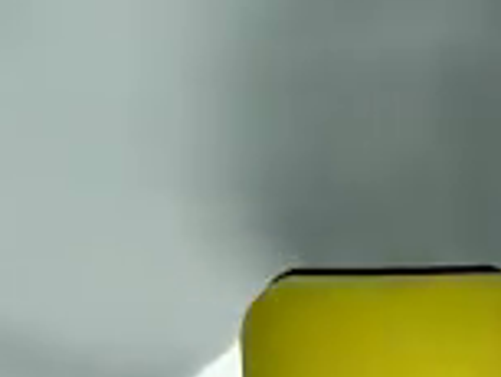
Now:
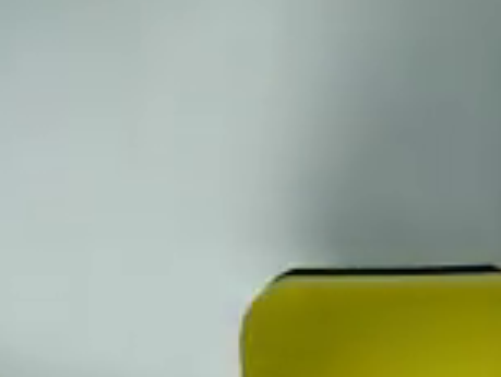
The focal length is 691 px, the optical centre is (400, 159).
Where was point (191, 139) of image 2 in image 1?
[124, 103]
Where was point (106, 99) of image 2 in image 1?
[33, 62]
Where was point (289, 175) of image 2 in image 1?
[230, 141]
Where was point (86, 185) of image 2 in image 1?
[15, 155]
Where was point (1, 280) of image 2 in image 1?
out of view
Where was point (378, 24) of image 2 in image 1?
out of view
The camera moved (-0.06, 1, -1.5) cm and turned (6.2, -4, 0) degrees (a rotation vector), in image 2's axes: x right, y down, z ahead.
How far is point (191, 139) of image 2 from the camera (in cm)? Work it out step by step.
In image 1: (124, 103)
Lens distortion: too large to triangulate
Depth: about 19.2 cm
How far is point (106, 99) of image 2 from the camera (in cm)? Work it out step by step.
In image 1: (33, 62)
Lens distortion: too large to triangulate
Depth: about 19.3 cm
